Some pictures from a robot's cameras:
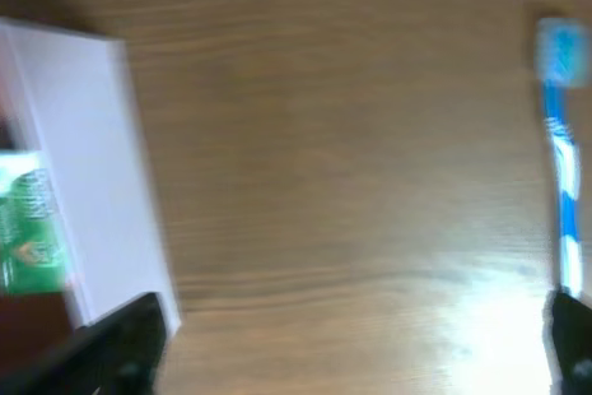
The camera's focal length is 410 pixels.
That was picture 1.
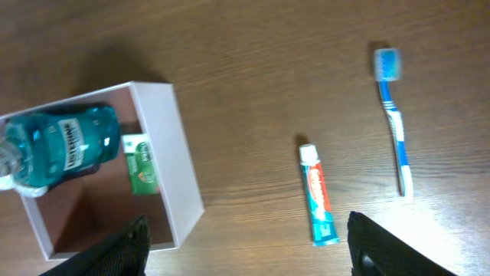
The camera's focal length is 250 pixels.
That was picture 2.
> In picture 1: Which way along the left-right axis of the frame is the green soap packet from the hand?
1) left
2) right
1)
